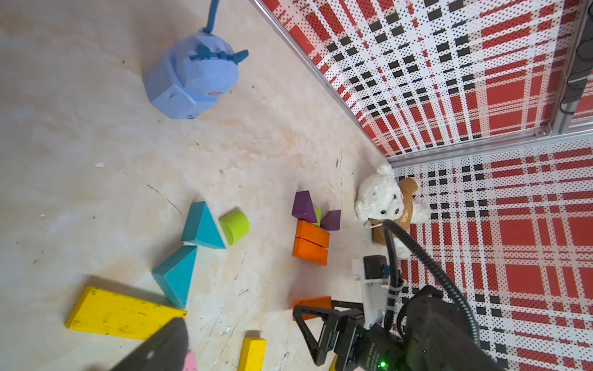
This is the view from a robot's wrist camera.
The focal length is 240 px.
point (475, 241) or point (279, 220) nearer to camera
Point (279, 220)
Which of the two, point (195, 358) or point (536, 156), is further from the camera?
Point (536, 156)
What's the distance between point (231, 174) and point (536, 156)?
Around 86 centimetres
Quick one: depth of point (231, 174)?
Around 34 centimetres
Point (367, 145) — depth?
Around 74 centimetres
